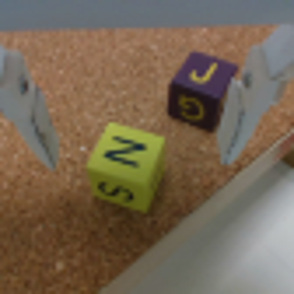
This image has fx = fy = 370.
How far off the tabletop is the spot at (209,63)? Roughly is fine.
It's 35 millimeters up.

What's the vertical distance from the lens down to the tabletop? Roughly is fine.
The camera is at 198 millimeters.

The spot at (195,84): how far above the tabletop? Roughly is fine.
Its height is 34 millimeters.

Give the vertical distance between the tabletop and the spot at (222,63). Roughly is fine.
Its height is 35 millimeters.

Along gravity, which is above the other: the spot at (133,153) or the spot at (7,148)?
The spot at (133,153) is higher.

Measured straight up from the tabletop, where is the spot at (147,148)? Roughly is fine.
It's 34 millimeters up.

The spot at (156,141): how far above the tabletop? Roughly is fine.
Its height is 34 millimeters.

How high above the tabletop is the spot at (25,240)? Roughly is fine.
It's 0 millimeters up.

